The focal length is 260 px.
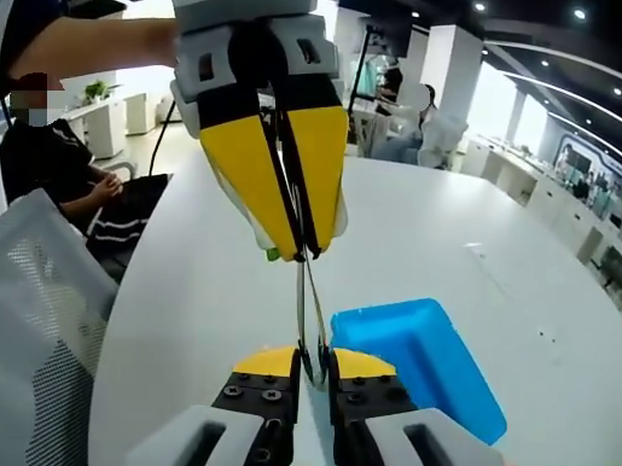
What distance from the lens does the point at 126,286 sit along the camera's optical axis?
248 millimetres

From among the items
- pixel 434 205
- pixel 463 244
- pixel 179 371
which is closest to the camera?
pixel 179 371

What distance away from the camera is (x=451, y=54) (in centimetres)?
273.6

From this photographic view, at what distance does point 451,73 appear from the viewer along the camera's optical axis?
115.38 inches

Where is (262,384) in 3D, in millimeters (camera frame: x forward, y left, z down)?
(76, 17, 52)

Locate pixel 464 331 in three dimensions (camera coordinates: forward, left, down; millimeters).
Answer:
(270, -197, 127)

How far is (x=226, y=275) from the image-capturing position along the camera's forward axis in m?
0.298

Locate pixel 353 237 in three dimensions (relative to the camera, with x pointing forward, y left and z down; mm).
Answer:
(408, -68, 7)

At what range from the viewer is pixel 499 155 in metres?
2.273

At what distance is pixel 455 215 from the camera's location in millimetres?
552

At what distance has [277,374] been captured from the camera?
0.081 m

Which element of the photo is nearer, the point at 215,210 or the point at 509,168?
the point at 215,210

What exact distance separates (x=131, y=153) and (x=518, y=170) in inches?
181.87

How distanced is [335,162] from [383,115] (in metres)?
2.351

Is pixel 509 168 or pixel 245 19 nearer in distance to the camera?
pixel 245 19

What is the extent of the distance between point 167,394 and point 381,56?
2.028 meters

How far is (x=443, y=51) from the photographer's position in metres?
2.839

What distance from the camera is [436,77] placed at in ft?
10.302

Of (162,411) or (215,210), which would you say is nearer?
(162,411)

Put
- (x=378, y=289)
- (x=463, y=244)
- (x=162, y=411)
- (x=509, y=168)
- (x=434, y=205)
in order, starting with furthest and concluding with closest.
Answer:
(x=509, y=168), (x=434, y=205), (x=463, y=244), (x=378, y=289), (x=162, y=411)

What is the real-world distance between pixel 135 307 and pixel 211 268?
0.110 m

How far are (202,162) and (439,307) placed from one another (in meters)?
0.592

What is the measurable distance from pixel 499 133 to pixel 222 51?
5585 mm
